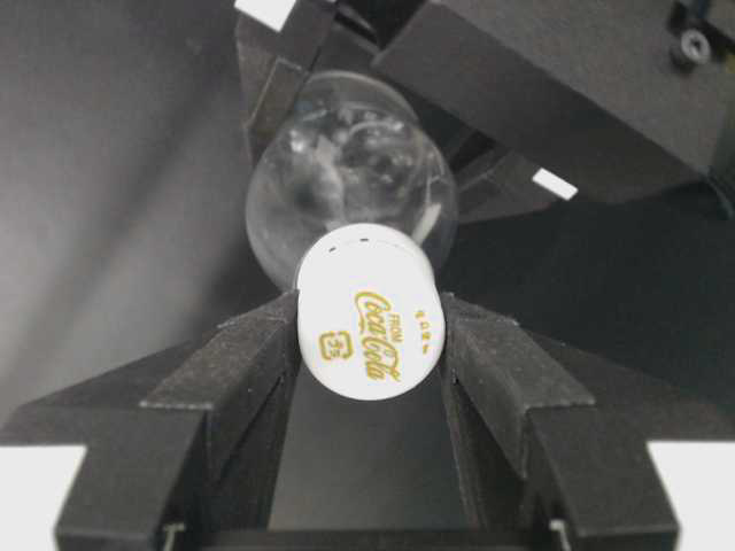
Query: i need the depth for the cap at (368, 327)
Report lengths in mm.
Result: 142
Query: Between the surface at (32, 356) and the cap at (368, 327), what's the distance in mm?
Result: 266
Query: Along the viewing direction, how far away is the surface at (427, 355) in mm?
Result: 143
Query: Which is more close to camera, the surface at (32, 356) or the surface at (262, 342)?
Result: surface at (262, 342)
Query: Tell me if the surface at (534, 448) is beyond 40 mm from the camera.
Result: yes
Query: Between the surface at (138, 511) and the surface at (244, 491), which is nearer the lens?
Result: surface at (138, 511)
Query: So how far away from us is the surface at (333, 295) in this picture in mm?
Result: 140
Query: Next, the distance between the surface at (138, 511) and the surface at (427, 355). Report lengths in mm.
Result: 76
